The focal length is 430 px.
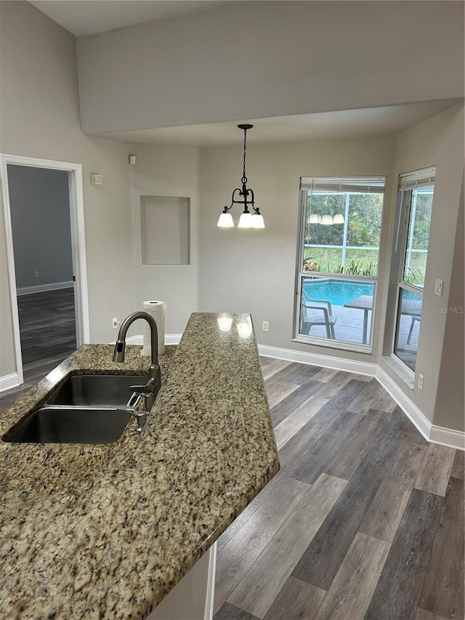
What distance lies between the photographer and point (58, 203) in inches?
348

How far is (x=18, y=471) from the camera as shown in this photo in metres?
1.24

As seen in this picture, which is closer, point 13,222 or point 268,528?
point 268,528

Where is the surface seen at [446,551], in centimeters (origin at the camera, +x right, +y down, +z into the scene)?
(111, 125, 224)

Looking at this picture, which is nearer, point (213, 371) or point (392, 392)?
point (213, 371)

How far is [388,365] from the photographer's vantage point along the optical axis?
4.31 m

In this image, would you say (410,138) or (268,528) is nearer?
(268,528)

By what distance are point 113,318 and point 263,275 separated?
5.99 ft

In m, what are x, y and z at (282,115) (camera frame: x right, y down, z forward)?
(0.39, -1.51, 3.34)

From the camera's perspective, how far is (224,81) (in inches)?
138

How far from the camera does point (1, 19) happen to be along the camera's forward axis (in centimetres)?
354

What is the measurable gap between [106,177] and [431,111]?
325 cm

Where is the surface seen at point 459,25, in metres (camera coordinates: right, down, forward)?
(1.41, -1.76, 2.67)

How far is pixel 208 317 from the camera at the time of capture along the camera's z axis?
262 cm

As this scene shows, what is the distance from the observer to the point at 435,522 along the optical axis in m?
2.44

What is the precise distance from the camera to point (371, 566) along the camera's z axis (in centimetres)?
213

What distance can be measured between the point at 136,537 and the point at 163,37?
4.08 metres

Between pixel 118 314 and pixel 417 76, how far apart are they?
3805 mm

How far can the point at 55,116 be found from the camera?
4.11 meters

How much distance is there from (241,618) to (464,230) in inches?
102

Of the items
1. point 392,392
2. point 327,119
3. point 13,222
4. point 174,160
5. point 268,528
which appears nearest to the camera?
point 268,528

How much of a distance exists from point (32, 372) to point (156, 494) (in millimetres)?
4138

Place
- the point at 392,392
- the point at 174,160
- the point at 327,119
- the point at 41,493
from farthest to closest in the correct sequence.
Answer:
the point at 174,160 → the point at 392,392 → the point at 327,119 → the point at 41,493
